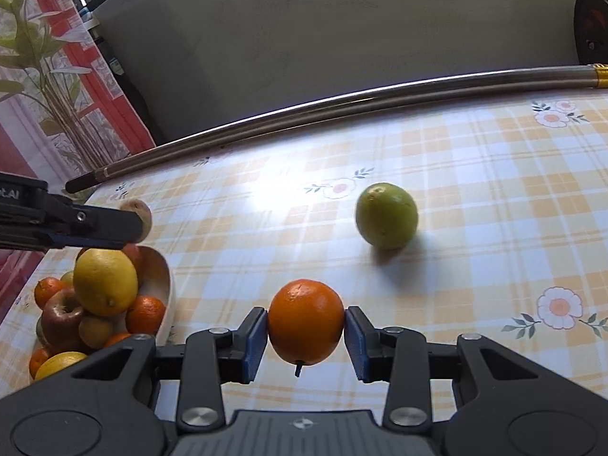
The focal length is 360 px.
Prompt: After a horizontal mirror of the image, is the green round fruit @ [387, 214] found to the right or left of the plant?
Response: Left

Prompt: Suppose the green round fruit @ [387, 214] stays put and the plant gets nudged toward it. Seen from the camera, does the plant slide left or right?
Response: Right

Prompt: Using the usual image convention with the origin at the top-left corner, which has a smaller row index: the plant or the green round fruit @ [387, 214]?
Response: The plant

